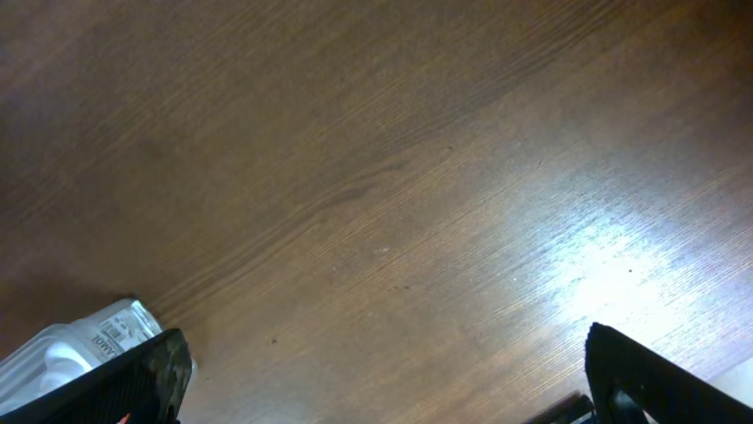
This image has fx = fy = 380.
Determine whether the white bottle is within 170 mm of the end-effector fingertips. No
